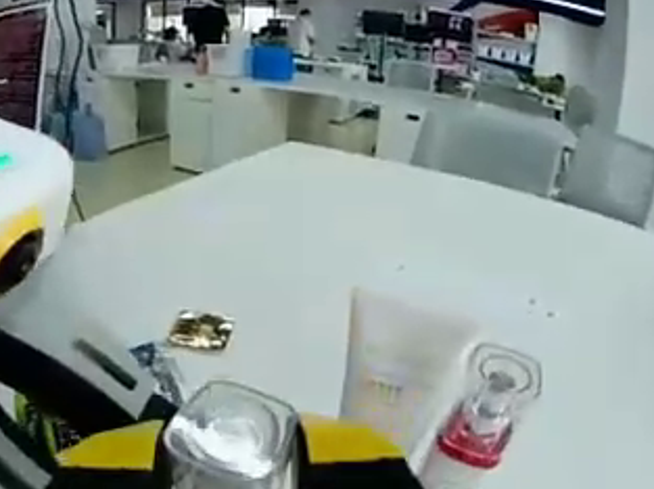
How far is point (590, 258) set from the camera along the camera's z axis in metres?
0.725

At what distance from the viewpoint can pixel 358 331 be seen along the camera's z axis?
8.00 inches

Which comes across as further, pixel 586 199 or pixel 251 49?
pixel 251 49

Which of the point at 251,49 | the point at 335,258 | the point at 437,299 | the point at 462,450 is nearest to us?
the point at 462,450

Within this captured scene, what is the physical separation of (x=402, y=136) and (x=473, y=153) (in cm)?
114.1

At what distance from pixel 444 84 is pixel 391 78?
2.900 ft

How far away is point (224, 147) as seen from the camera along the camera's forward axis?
284.6 centimetres

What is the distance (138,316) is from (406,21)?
5.142m

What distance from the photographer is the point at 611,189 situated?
161.6cm

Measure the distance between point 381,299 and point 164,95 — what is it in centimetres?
384.3

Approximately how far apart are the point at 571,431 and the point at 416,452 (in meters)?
0.258

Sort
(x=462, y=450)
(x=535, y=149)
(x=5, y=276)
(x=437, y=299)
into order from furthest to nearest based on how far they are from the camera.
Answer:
(x=535, y=149), (x=437, y=299), (x=462, y=450), (x=5, y=276)

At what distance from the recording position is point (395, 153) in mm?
2348

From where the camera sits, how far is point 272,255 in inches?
24.30

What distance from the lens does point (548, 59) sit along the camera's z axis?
486.5cm

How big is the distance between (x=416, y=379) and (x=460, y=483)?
0.059 m

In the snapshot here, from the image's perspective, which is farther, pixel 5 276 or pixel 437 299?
pixel 437 299

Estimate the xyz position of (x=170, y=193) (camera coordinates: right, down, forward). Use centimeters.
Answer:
(-29.6, -9.8, 79.2)

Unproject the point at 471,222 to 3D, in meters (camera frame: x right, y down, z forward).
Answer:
(0.280, -0.039, 0.815)

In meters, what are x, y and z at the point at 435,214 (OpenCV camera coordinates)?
(0.213, -0.057, 0.836)

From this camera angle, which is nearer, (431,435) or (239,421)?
(239,421)

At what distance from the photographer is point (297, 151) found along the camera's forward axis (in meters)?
1.153

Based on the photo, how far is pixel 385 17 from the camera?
475.8cm
